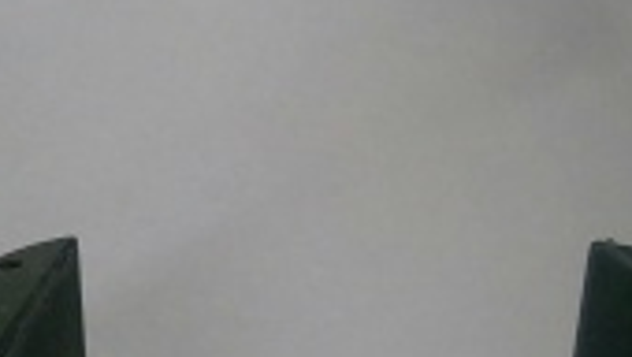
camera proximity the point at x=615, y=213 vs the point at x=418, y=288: The point at x=418, y=288.
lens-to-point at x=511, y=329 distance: 21 cm.
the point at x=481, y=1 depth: 29 cm.
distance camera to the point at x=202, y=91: 21 cm.
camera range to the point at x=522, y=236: 23 cm.
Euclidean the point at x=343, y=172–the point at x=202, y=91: 4 cm.
